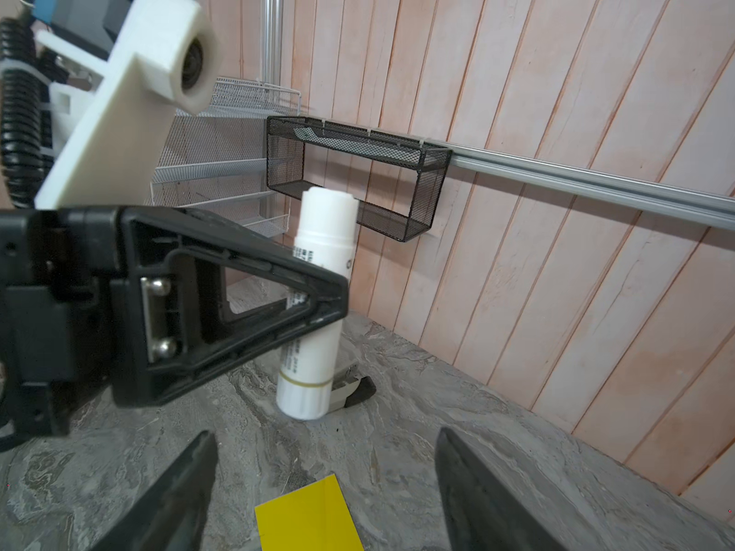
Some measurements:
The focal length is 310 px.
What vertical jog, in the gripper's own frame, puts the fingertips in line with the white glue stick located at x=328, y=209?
The gripper should go 5.3 centimeters up.
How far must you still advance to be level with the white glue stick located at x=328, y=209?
Around 5.6 centimeters to go.
